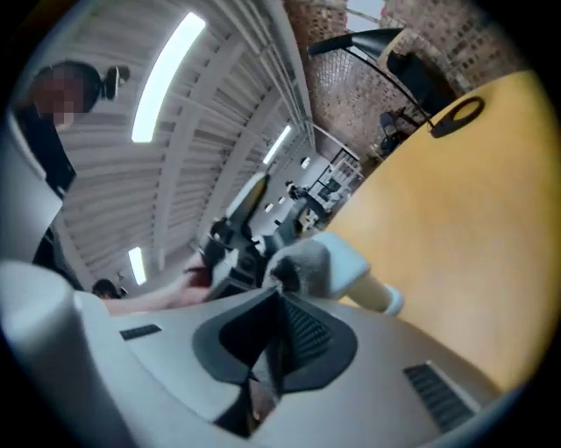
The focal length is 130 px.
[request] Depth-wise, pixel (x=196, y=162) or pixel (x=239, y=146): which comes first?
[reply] Pixel (x=196, y=162).
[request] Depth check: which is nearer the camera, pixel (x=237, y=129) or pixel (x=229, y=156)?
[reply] Pixel (x=237, y=129).
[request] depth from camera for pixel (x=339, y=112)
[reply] 2.28 metres.
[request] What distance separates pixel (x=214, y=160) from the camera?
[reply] 2.63 metres.
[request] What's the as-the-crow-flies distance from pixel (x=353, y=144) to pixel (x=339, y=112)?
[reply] 1.38 metres.
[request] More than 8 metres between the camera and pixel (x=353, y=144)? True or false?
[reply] False.
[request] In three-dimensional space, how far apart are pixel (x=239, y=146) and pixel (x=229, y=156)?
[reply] 0.36 metres.
